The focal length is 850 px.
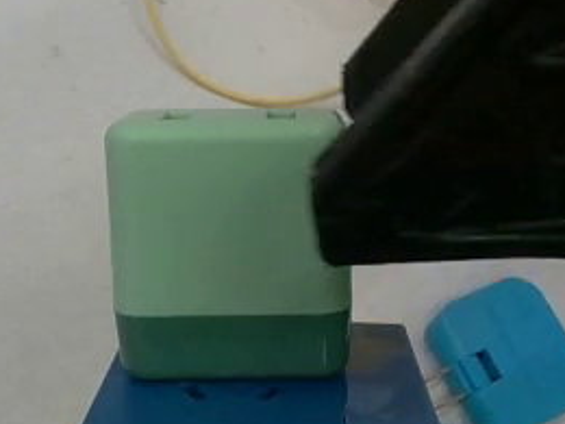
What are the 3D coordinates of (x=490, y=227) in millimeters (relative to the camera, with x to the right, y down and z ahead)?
(26, 2, 106)

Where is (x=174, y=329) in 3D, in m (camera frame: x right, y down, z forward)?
(-0.018, 0.020, 0.142)

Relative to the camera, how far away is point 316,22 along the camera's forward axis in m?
0.445

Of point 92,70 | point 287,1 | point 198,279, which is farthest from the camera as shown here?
point 287,1

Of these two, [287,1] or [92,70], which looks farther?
[287,1]

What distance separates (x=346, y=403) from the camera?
138mm

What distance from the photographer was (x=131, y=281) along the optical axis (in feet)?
0.460

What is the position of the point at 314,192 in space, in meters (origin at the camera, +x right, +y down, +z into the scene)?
(0.004, -0.002, 0.111)

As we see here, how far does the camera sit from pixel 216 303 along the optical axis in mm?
141

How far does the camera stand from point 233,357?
0.143 m

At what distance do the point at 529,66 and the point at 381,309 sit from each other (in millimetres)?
282

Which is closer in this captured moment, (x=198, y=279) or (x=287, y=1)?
(x=198, y=279)

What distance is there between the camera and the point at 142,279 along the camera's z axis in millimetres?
140

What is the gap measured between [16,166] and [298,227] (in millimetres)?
267

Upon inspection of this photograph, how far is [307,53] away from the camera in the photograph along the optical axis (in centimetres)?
43.5

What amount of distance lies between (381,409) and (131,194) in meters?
0.053

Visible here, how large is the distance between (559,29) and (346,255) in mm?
38

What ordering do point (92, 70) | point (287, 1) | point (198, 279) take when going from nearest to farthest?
point (198, 279)
point (92, 70)
point (287, 1)

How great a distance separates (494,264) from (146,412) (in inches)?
11.78

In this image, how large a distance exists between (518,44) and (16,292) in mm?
290

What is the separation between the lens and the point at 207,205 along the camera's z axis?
0.138m

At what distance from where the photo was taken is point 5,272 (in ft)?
1.158

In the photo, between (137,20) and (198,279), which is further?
(137,20)
